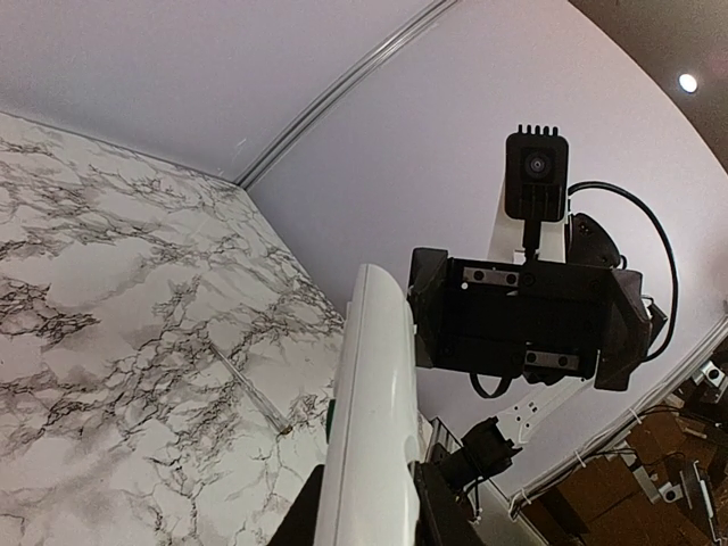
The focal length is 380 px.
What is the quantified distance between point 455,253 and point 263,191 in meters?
0.484

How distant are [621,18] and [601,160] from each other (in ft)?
5.392

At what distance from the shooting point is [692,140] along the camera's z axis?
25.38 inches

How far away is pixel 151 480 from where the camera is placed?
22.7 cm

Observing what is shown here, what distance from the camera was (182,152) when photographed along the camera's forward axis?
670 mm

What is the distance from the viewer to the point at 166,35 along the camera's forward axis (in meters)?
0.434

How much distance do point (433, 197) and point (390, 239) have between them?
0.131m

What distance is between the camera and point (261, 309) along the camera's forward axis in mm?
552

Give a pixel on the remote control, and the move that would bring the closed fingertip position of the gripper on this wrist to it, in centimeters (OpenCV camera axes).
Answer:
(370, 410), offset (-0.1, -2.5, -1.2)

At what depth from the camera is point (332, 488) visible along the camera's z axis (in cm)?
6.4

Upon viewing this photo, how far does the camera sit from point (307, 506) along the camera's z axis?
2.75 inches

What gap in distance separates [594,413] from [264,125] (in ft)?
3.236

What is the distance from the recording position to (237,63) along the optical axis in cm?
58.4

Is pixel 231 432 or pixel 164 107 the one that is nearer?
pixel 231 432

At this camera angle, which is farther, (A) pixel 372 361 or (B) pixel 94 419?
(B) pixel 94 419

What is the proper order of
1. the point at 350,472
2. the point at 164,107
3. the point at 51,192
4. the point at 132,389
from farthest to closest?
the point at 164,107, the point at 51,192, the point at 132,389, the point at 350,472

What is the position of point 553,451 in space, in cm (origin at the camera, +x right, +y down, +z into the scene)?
(41.7, 38.9, 75.4)

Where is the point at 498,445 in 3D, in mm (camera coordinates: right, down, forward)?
(198, 254, 536)
